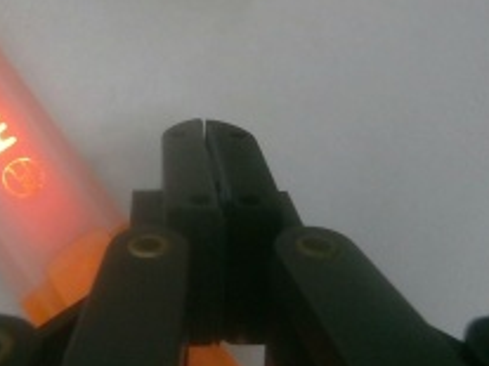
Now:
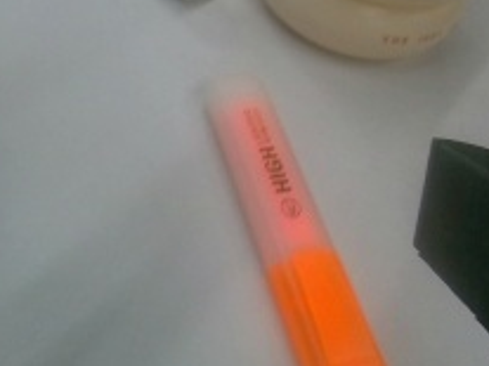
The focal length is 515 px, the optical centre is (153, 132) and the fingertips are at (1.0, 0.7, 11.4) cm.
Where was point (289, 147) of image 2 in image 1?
[3, 59]
